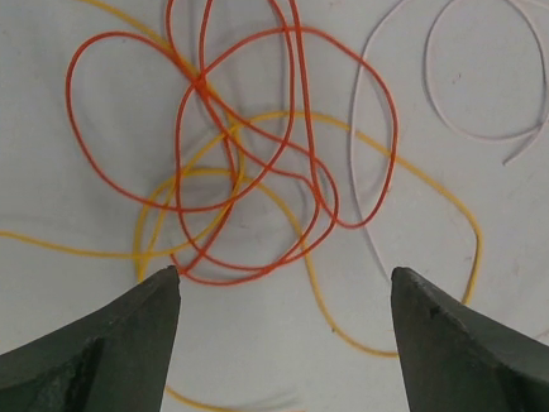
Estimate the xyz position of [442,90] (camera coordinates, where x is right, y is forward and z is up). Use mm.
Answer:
(78, 229, 54)

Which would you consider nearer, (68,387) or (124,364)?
(68,387)

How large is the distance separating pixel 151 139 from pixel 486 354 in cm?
17.5

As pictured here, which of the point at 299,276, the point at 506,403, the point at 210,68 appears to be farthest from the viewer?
the point at 299,276

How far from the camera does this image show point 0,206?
22.2cm

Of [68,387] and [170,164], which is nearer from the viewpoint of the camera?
[68,387]

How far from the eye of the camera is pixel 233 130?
22.3cm

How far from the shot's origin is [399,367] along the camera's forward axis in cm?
24.9

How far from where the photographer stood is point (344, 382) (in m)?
0.25

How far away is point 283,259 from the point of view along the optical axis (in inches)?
9.13

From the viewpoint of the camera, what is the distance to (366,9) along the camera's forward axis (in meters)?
0.22

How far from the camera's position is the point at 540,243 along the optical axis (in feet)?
0.80

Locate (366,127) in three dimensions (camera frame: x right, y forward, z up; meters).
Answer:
(0.043, 0.229, 0.036)

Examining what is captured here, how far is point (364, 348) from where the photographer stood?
246 mm

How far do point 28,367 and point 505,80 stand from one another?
0.749 feet

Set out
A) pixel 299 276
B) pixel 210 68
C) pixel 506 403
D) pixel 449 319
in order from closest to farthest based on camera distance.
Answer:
pixel 506 403
pixel 449 319
pixel 210 68
pixel 299 276

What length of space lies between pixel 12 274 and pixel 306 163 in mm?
144

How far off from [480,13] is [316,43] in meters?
0.08

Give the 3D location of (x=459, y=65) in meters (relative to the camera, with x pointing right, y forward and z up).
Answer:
(0.086, 0.228, 0.065)

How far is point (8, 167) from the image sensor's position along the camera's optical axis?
8.64 inches

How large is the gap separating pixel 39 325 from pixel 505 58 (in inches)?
9.88

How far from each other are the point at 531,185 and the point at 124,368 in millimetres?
215

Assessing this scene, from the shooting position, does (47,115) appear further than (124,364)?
Yes
